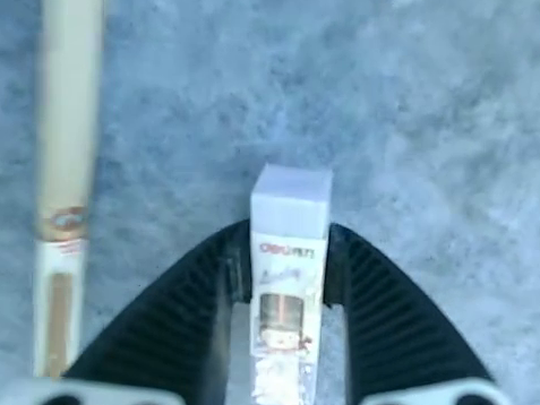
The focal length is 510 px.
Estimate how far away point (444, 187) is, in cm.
12.5
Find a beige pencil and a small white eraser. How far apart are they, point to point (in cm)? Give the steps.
Beige pencil: at (70, 74), depth: about 10.9 cm
Small white eraser: at (290, 209), depth: about 10.8 cm
Offset in the image plane: about 5.5 cm
Depth offset = 10.9 - 10.8 = 0.1 cm
Straight-line distance = sqrt(offset in the image plane^2 + depth offset^2) = sqrt(5.5^2 + 0.1^2) = 5.5 cm
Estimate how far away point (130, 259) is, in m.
0.14
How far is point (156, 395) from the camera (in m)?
0.07
